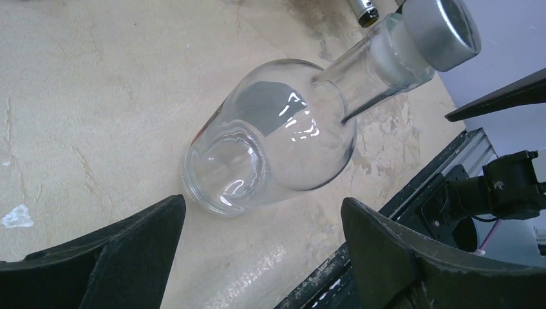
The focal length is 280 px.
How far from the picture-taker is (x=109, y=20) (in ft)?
0.911

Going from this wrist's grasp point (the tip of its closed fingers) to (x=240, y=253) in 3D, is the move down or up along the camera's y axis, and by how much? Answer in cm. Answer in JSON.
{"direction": "down", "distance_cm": 7.4}

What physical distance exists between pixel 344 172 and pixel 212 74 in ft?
0.719

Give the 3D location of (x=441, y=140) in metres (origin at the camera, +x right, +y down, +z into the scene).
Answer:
(0.339, -0.032, 0.567)

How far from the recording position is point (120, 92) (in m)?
0.264

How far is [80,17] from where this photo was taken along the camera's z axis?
0.867ft

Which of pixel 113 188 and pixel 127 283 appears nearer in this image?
pixel 127 283

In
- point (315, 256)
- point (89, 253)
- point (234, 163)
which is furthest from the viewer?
point (315, 256)

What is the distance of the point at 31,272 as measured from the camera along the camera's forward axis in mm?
55

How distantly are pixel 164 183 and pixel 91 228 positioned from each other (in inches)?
2.65

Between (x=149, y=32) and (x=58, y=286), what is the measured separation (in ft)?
0.983

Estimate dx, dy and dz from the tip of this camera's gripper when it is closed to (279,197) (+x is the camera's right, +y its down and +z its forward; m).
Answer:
(0.009, 0.004, 0.042)

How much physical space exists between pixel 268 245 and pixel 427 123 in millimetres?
437

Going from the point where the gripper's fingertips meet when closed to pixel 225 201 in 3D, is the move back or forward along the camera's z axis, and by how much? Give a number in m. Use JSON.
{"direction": "forward", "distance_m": 0.073}

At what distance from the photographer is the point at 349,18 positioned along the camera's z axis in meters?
0.520

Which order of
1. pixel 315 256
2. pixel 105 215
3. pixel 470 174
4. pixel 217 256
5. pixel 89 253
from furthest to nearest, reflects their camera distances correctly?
pixel 470 174 → pixel 315 256 → pixel 217 256 → pixel 105 215 → pixel 89 253

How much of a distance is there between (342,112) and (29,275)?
0.129m

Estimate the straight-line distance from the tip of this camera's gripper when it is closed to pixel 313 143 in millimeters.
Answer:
44

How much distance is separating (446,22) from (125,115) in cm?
26.0

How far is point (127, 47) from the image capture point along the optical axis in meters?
0.280

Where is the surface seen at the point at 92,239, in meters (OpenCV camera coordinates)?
(-0.058, 0.026, 0.086)

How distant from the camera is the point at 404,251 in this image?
0.255 ft

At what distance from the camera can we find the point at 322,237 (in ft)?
1.111

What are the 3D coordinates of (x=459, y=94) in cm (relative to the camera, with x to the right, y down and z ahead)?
(43.7, -14.5, 65.8)

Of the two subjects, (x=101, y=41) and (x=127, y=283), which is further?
(x=101, y=41)

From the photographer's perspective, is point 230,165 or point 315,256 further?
point 315,256

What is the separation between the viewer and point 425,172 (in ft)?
1.642
